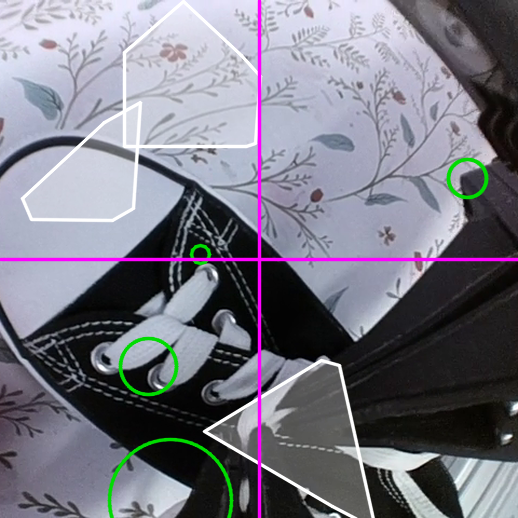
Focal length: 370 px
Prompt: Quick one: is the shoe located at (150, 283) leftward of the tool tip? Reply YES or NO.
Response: YES

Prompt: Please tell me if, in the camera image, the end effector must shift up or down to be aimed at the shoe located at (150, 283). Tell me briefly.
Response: Needs to go up.

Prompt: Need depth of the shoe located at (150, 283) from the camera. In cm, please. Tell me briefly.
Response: Roughly 10.3 cm.

